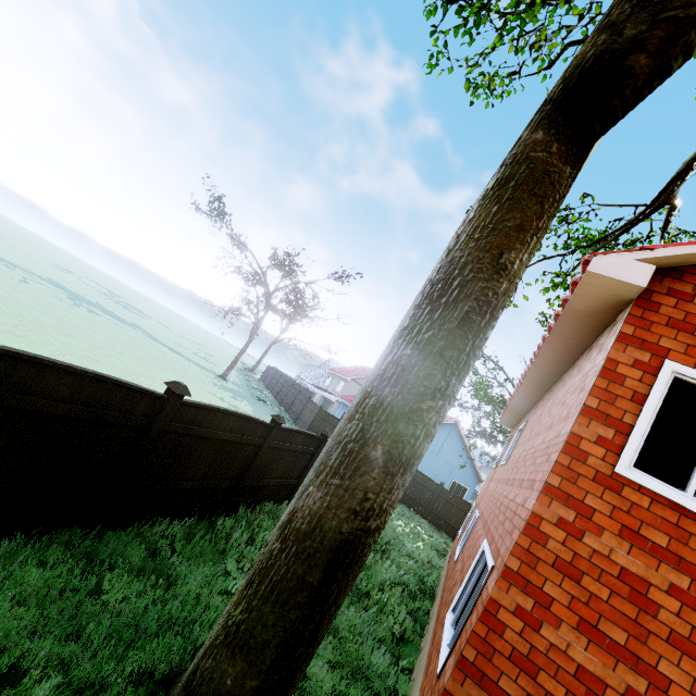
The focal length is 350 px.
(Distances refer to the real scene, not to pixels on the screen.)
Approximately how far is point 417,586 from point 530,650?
700cm

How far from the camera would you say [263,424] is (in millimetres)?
7559

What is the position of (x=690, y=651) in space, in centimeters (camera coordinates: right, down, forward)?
(308, 274, 313)

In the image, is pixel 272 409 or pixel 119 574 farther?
pixel 272 409

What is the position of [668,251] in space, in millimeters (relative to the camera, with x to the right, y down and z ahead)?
(3688, -1108, 4008)

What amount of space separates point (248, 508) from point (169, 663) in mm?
4770

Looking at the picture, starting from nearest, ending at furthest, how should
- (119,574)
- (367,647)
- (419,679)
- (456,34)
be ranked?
(119,574) < (419,679) < (367,647) < (456,34)

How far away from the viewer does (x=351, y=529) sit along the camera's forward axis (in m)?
2.16

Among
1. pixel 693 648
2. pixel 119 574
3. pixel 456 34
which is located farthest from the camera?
pixel 456 34

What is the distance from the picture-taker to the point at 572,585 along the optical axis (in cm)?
353

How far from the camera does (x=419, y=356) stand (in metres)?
2.25

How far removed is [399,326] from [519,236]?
3.19 feet

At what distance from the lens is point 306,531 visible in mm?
2213

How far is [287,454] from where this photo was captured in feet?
29.9

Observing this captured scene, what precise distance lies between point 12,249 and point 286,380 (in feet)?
88.5

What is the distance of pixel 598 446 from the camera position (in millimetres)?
3850

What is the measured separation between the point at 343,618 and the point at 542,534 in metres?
4.62

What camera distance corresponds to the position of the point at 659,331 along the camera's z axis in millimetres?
4035

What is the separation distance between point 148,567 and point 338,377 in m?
41.8

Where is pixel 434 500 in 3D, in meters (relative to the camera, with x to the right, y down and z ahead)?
(5.12, 9.04, 20.59)

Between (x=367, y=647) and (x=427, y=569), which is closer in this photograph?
(x=367, y=647)

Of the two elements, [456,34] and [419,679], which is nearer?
[419,679]

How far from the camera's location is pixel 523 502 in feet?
14.6
